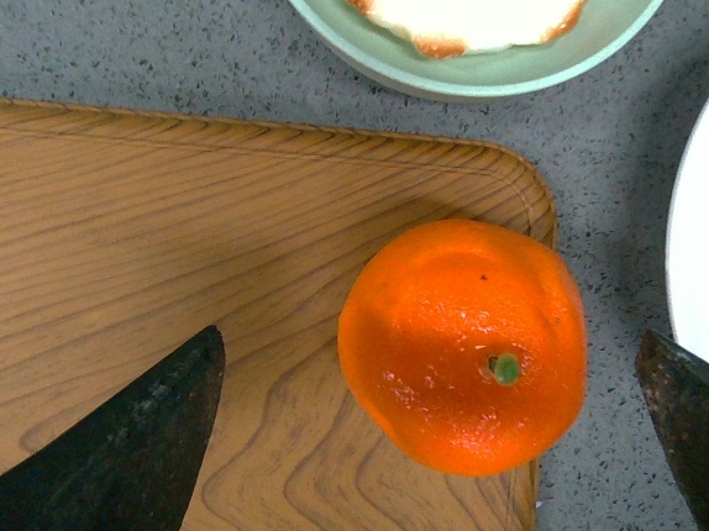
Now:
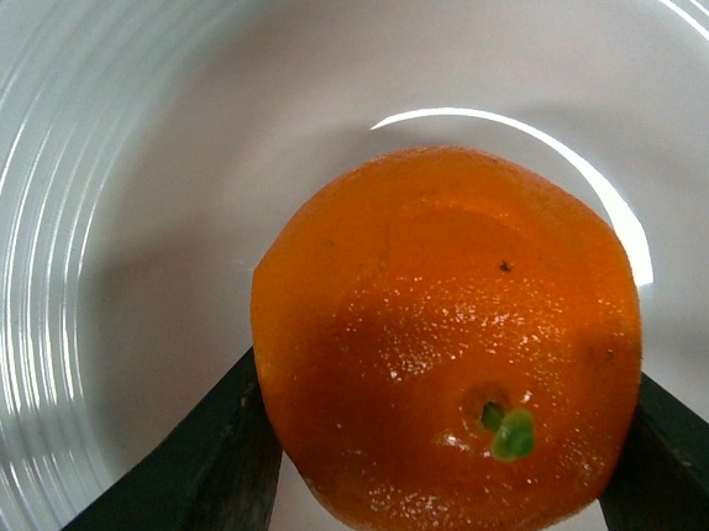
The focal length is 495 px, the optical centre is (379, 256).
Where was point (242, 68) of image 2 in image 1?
out of view
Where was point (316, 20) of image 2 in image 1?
out of view
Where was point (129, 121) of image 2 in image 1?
out of view
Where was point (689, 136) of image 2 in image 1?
out of view
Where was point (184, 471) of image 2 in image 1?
on the gripper
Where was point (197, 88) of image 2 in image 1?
out of view
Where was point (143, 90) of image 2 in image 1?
out of view
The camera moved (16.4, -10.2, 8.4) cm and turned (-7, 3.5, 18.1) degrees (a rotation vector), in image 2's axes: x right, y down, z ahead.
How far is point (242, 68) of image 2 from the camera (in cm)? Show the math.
In image 1: out of view, so can't triangulate
Estimated depth ≈ 10.3 cm
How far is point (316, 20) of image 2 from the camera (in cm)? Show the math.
In image 1: out of view, so can't triangulate
Estimated depth ≈ 10.4 cm
